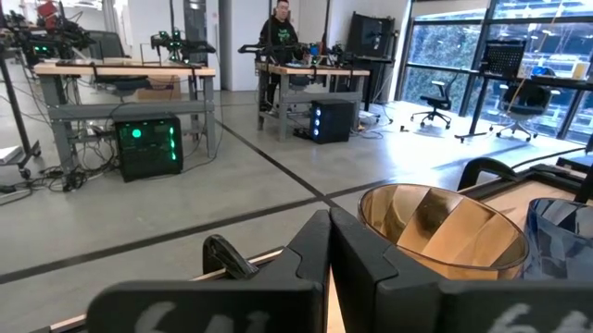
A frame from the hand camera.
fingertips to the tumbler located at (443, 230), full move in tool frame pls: Right 8.6 cm; down 5.2 cm; forward 7.9 cm
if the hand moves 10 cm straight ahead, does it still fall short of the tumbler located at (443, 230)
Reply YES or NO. NO
